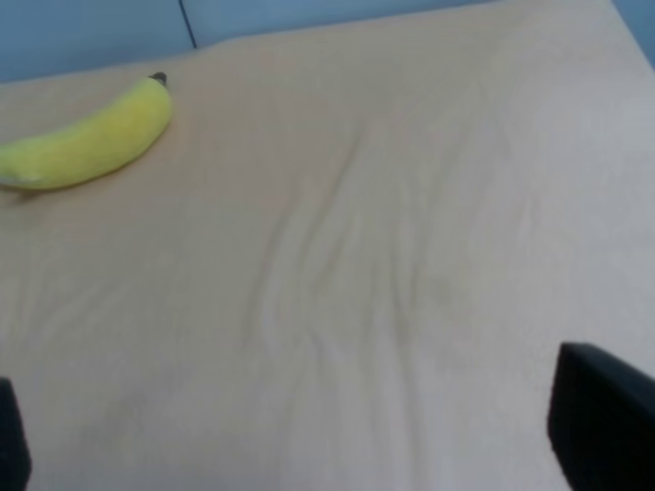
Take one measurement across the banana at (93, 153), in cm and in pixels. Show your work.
Actual size ~ 4.6 cm
Endpoints: (79, 122), (103, 175)
Apparent size = sqrt((103 - 79)**2 + (175 - 122)**2) = 58 px
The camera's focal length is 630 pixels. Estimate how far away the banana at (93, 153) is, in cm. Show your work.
Distance = focal length * actual size / apparent size = 630 * 4.6 / 58 = 50.0 cm
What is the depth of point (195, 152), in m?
0.549
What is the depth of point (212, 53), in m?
0.632
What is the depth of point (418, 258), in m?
0.453
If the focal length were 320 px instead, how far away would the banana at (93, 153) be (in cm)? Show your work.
Distance = focal length * actual size / apparent size = 320 * 4.6 / 58 = 25.4 cm
